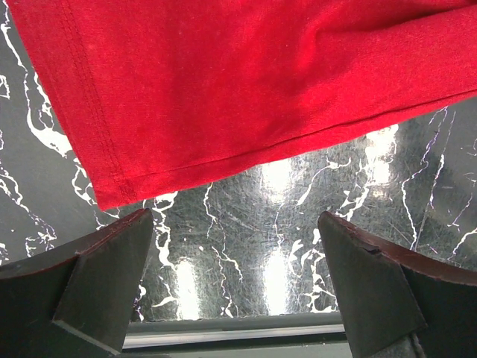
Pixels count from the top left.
1. pointing line of jaws within 3cm of the red cloth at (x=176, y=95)
Answer yes or no.
No.
2. tcp to the red cloth along the approach axis, how far
Tell me briefly.
7.4cm ahead.
